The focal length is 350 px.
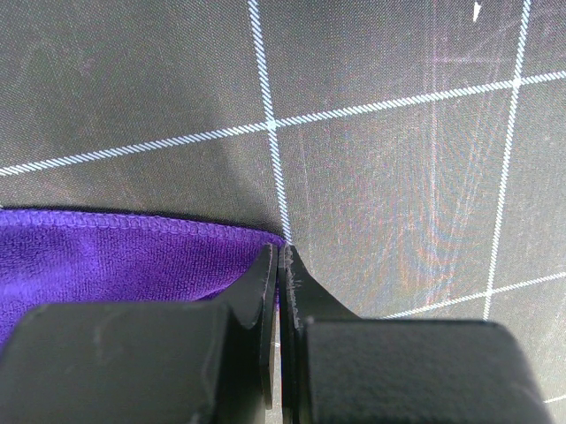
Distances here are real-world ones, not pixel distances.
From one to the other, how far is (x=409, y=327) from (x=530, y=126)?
0.161 meters

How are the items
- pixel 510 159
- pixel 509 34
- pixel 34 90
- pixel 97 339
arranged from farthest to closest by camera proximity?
pixel 510 159, pixel 509 34, pixel 34 90, pixel 97 339

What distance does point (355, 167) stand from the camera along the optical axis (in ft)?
0.475

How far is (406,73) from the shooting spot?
0.133 meters

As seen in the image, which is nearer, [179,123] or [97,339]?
[97,339]

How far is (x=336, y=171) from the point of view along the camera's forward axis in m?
0.144

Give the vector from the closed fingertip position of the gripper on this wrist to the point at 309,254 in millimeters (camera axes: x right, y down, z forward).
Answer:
(14, 2, 8)

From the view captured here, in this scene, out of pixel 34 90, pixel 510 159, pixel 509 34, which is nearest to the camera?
pixel 34 90

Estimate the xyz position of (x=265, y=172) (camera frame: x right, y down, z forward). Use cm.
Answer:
(-0.7, -1.6, 13.9)

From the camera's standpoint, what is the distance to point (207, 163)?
13.3 cm

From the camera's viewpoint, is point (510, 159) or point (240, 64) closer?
point (240, 64)

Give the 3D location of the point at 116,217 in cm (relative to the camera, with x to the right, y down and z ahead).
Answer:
(-6.5, 0.2, 13.3)

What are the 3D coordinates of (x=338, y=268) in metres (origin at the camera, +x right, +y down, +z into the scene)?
(0.025, 0.027, 0.163)

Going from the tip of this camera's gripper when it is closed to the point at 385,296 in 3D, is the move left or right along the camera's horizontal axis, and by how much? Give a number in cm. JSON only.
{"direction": "right", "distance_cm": 5.4}

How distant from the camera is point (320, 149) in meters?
0.139

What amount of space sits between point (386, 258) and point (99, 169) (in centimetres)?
12.9

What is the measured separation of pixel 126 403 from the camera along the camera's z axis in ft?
0.094

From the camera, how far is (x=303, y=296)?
0.088 m

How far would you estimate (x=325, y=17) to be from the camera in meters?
0.121

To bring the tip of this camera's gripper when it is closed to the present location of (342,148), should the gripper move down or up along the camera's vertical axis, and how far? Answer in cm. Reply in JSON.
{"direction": "up", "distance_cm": 4.3}

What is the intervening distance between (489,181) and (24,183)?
193mm

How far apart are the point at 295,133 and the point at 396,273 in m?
0.087

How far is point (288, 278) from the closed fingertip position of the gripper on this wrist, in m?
0.048

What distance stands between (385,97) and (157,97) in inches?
3.37

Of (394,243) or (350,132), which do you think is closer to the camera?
(350,132)

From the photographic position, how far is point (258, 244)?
0.483 ft
